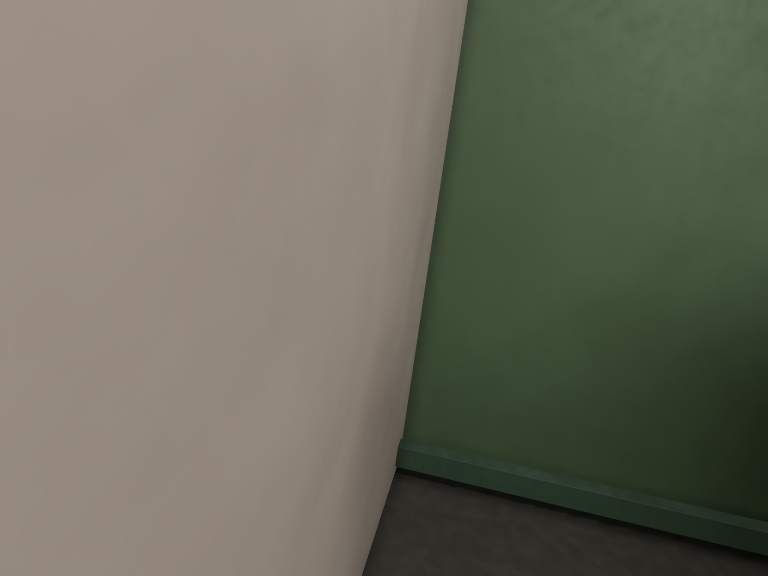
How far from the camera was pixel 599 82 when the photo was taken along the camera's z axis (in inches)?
48.09

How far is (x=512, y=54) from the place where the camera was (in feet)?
4.100

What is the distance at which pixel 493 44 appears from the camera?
1254mm

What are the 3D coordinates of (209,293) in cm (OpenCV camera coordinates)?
(-9.1, 0.3, 25.1)

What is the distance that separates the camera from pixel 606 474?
4.726 feet

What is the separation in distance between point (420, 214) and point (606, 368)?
759 mm

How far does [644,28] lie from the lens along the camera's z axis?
1.176 m

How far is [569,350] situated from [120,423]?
1355mm

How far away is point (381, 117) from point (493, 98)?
84.9 cm

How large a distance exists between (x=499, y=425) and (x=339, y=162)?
1245 millimetres

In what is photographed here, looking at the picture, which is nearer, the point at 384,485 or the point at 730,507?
the point at 384,485

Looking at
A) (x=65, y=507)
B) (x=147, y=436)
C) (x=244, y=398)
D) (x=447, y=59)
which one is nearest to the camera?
(x=65, y=507)

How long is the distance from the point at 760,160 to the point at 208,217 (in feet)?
4.657

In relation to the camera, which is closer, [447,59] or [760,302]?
[447,59]

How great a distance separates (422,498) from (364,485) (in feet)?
1.857

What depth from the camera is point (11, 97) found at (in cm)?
13.3

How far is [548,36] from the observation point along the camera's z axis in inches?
48.16

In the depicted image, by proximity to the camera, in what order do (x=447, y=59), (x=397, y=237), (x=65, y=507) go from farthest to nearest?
(x=447, y=59), (x=397, y=237), (x=65, y=507)

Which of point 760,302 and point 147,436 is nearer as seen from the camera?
point 147,436

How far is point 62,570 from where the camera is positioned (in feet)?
0.596

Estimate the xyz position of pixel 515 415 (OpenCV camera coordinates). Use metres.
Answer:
(0.401, 0.389, 1.461)

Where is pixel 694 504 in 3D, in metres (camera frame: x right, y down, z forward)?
(0.911, 0.635, 1.404)

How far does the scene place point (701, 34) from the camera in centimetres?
115.5
